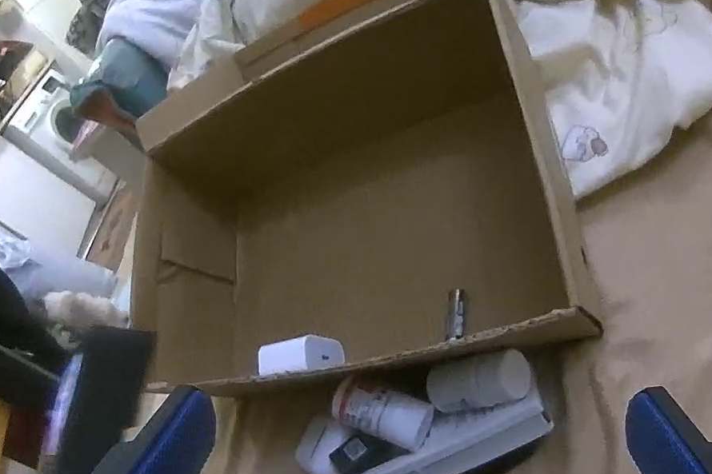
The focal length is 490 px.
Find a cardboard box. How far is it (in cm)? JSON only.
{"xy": [371, 161], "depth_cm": 36.4}
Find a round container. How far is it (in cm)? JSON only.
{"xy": [482, 380], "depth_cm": 22.2}
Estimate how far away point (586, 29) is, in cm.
31.6
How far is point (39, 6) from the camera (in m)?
2.19
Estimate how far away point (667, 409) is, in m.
0.09
